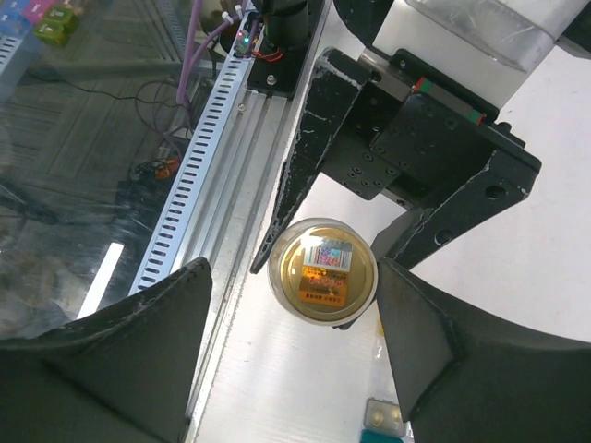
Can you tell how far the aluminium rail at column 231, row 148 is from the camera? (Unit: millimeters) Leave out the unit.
474
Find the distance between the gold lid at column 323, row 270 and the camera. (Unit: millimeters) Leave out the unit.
139
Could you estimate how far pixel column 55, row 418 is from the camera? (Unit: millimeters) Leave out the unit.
59
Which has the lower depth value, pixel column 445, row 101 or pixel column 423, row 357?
pixel column 423, row 357
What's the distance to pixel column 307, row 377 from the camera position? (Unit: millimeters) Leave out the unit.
372
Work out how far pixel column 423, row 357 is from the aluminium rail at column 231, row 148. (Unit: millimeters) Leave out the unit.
419
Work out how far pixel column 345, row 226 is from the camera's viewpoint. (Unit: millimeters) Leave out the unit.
146
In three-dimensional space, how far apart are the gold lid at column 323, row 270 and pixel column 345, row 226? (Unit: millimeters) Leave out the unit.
21
